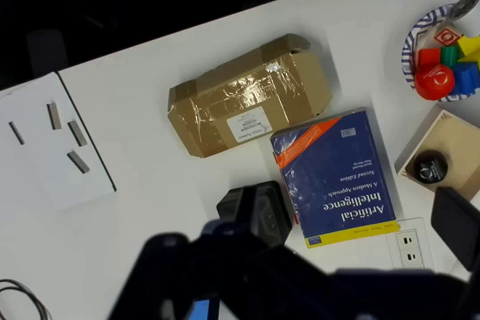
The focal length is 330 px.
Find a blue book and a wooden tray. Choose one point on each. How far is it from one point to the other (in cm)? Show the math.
Blue book: at (334, 173), depth ~ 60.9 cm
Wooden tray: at (462, 150), depth ~ 58.9 cm
Difference across the image ~ 23.2 cm
Depth difference = 60.9 - 58.9 = 2.0 cm
Straight-line distance = sqrt(difference across the image**2 + depth difference**2) = sqrt(23.2**2 + 2.0**2) = 23.3 cm
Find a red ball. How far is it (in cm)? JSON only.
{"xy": [435, 82], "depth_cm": 50.1}
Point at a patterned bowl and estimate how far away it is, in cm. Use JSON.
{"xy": [410, 58], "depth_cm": 53.6}
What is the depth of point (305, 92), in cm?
56.2
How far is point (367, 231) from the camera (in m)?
0.624
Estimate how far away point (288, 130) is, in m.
0.612
